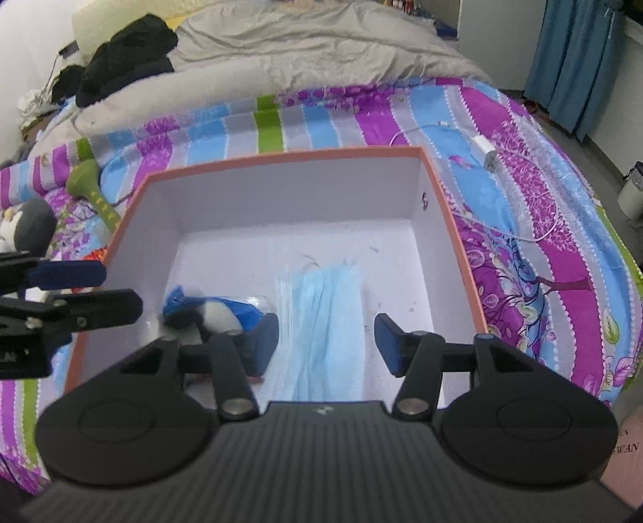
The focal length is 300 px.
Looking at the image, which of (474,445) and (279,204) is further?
(279,204)

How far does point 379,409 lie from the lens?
0.197 ft

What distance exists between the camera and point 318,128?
515mm

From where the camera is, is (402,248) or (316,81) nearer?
(402,248)

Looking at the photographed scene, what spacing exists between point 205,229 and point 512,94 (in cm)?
224.9

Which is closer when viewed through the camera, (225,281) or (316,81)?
(225,281)

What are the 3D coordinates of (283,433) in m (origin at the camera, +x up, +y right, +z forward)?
(-0.037, -0.008, 0.052)

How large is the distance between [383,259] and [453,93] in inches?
16.50

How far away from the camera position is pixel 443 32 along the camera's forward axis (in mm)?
1271

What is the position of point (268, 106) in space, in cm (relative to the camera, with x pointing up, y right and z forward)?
(28.6, -11.3, 53.9)

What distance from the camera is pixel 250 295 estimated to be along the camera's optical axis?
342 mm

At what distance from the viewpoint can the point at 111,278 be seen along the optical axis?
249 mm

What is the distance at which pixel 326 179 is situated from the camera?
33.9 cm

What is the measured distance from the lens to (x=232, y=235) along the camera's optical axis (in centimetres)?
39.8

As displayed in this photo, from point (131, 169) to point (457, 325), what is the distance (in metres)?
0.630

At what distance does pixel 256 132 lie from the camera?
0.531 meters

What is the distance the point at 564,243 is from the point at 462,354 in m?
0.372

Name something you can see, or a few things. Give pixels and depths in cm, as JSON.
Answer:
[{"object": "open box", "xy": [450, 227], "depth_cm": 23.6}, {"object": "bed", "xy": [543, 169], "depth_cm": 39.6}, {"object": "rumpled grey quilt", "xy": [306, 52], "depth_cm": 62.9}]
